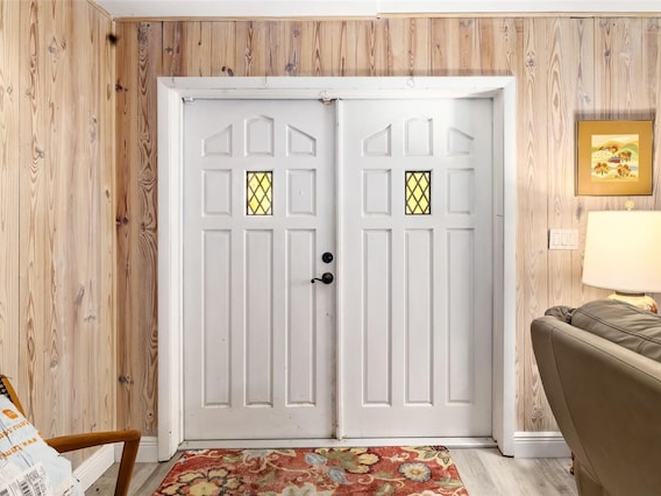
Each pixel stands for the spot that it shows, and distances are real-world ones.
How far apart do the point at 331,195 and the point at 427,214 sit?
569mm

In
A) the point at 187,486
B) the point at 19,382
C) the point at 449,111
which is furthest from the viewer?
the point at 449,111

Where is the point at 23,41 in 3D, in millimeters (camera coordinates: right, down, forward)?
(-1224, -825, 1756)

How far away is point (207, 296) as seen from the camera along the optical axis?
2494 mm

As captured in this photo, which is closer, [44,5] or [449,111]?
[44,5]

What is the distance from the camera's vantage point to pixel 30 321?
70.2 inches

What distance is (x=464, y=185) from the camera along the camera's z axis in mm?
2482

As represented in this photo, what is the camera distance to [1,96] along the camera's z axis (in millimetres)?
1635

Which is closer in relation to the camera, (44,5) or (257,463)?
(44,5)

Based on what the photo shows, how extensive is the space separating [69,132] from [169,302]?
0.96 meters

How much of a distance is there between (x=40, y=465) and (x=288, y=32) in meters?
2.20

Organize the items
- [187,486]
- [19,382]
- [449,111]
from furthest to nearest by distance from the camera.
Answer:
[449,111] > [187,486] > [19,382]

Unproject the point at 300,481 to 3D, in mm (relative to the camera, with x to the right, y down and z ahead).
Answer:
(-143, 1132, 2109)

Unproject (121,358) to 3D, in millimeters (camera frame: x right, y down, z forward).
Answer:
(-1143, 602, 2400)

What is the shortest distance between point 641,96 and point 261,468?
284cm

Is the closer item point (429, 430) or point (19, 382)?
point (19, 382)

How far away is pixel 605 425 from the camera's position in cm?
108

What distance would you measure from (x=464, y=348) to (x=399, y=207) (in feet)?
2.93

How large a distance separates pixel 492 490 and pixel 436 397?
0.56 m

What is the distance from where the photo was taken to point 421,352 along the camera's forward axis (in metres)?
2.49

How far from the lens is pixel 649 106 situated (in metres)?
2.34

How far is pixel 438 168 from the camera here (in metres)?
2.48

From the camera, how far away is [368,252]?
2.50 metres
